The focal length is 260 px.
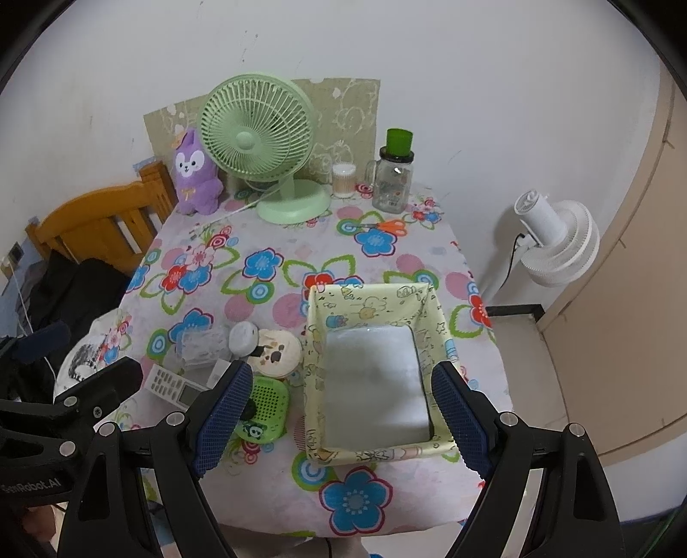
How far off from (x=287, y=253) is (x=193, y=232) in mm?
261

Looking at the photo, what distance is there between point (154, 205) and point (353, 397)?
2.414 feet

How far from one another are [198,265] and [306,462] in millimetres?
414

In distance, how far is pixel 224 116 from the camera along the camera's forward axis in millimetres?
320

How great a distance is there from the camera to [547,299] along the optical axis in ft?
3.689

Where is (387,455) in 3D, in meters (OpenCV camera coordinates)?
(0.040, 0.142, 0.198)

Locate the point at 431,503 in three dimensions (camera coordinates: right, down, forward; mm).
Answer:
(110, 257, 234)

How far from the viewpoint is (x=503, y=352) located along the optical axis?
1122mm

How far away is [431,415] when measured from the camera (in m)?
0.284

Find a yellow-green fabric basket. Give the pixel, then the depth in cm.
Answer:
(369, 304), 33.3 cm

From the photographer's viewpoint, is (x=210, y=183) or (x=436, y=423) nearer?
(x=436, y=423)

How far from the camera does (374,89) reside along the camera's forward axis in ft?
1.506

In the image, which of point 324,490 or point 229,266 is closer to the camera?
point 324,490

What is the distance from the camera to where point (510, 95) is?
416mm

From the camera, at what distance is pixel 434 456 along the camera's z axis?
27.4 centimetres

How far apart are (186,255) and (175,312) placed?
0.151 metres

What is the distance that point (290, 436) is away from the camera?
0.964 feet

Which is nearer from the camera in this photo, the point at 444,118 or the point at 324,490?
the point at 324,490
